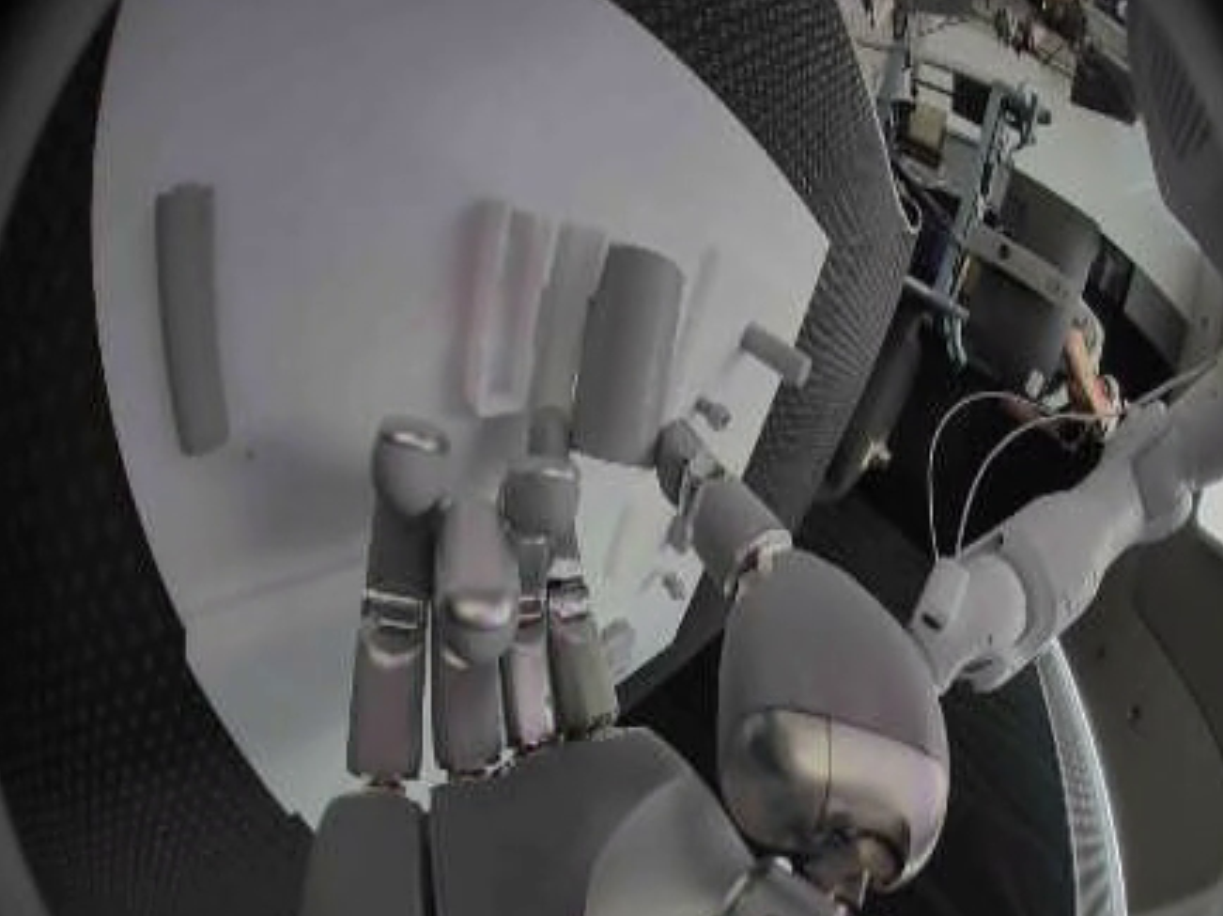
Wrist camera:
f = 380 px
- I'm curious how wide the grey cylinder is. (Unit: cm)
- 3.0 cm
